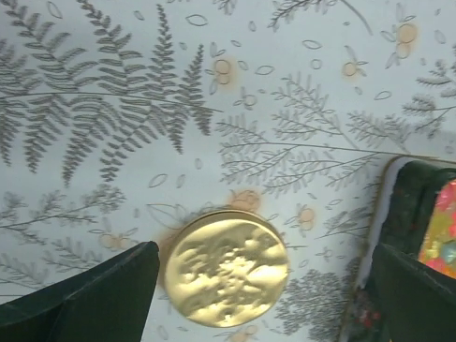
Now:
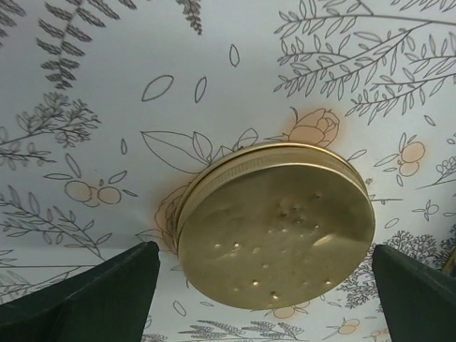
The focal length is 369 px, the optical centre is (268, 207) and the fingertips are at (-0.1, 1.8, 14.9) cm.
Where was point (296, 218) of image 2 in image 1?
[237, 256]
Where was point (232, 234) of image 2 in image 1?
[198, 267]
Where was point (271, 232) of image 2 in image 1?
[222, 266]
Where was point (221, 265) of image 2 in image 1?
[191, 289]
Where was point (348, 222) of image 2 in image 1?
[270, 259]
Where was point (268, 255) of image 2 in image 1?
[221, 282]
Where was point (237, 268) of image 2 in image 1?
[202, 292]
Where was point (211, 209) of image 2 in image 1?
[185, 249]
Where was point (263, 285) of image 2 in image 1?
[220, 306]
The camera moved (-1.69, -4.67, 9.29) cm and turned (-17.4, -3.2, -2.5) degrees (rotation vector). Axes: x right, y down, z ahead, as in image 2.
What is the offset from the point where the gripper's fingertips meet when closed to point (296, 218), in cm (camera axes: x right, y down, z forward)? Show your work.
In image 1: (237, 256)
Lens distortion: small
Corrected for the turn = (237, 256) rotated by (17.4, 3.2, 2.5) degrees = (258, 142)
Parallax in y = 142 - 218 = -76 px
Pixels from centre = 142 - 207 = -65 px
Depth = (focal length * move down - pixels from centre * move ahead) / parallax = (369 * (-4.67) - (-65) * 9.29) / (-76) = (-1723.23 - (-603.85)) / (-76) = -1119.38 / (-76) = 14.7 cm
Right of the camera = (x - centre x) * depth / focal length = (296 - 268) * 14.7 / 369 = 1.1 cm
Down from the camera = (y - centre y) * depth / focal length = (218 - 207) * 14.7 / 369 = 0.4 cm
From the fingertips = (right, down, depth) - fingertips = (1.1, 0.4, 14.7) - (-0.1, 1.8, 14.9) = (1.2, -1.4, -0.2) cm
If I closed now, would that point be between the fingertips? maybe
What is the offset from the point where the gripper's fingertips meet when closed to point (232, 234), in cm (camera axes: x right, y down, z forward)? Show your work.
In image 1: (198, 267)
Lens distortion: small
Corrected for the turn = (198, 267) rotated by (17.4, 3.2, 2.5) degrees = (219, 151)
Parallax in y = 151 - 234 = -83 px
Pixels from centre = 151 - 207 = -56 px
Depth = (focal length * move down - pixels from centre * move ahead) / parallax = (369 * (-4.67) - (-56) * 9.29) / (-83) = (-1723.23 - (-520.24)) / (-83) = -1202.99 / (-83) = 14.5 cm
Right of the camera = (x - centre x) * depth / focal length = (232 - 268) * 14.5 / 369 = -1.4 cm
Down from the camera = (y - centre y) * depth / focal length = (234 - 207) * 14.5 / 369 = 1.1 cm
From the fingertips = (right, down, depth) - fingertips = (-1.4, 1.1, 14.5) - (-0.1, 1.8, 14.9) = (-1.3, -0.7, -0.4) cm
If I closed now, would that point be between the fingertips? yes
